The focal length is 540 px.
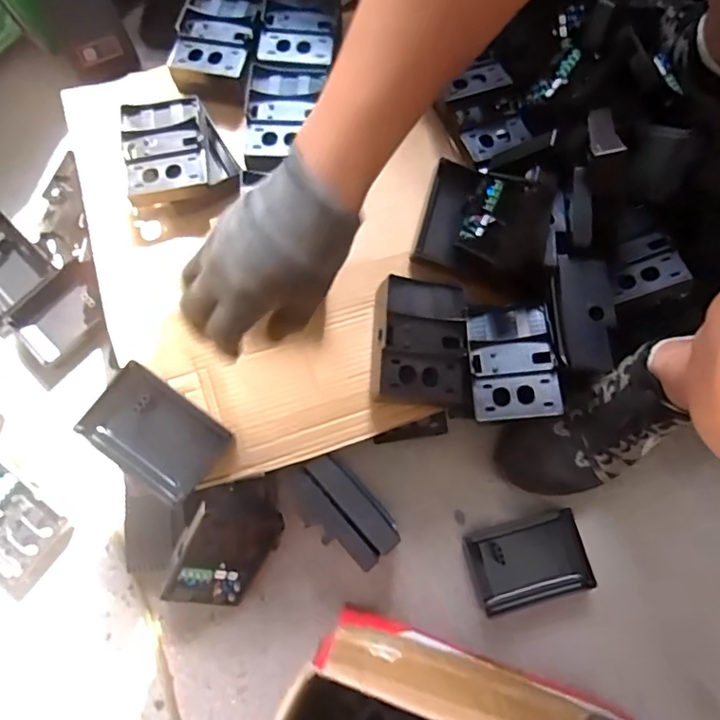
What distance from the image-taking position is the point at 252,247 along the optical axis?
35.4cm

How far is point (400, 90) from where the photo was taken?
0.323 m

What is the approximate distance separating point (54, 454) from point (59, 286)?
0.689ft

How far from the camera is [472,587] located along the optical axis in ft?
1.993

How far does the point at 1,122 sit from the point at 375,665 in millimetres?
835

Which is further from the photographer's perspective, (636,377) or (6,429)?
(6,429)

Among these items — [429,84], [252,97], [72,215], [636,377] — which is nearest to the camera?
[429,84]

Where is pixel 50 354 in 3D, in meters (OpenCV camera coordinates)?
(-0.373, -0.007, 0.670)

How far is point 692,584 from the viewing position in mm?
620

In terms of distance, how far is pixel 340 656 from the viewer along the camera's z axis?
1.452 feet

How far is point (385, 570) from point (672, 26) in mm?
746

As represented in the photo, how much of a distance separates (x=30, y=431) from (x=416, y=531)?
467 millimetres

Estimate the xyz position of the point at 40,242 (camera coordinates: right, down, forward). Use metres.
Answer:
(-0.405, -0.150, 0.702)

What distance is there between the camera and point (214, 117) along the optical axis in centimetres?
68.3

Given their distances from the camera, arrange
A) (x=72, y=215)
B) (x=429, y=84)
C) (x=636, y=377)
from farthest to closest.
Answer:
(x=72, y=215), (x=636, y=377), (x=429, y=84)

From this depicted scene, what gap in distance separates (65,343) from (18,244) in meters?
0.171

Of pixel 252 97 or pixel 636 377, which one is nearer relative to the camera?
pixel 636 377

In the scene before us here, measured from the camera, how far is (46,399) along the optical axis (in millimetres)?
664

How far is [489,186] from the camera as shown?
1.843 ft

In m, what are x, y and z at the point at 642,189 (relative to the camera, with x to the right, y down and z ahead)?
(0.318, -0.192, 0.597)

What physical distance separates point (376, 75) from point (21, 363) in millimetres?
575

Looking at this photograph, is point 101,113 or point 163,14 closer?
point 101,113

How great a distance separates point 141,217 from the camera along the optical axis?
0.604m
